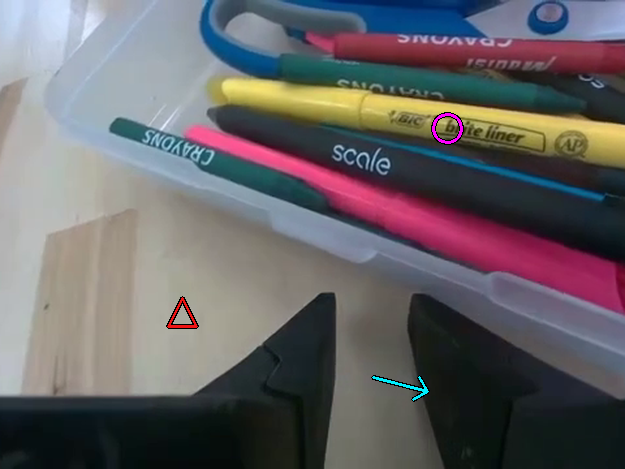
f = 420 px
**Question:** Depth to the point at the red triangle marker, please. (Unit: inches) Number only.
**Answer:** 5.2

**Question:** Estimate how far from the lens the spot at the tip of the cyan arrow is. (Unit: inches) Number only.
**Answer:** 3.6

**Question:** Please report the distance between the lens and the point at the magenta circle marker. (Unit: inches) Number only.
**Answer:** 3.8

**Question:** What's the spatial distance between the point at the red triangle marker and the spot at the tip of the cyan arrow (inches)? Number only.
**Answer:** 3.1

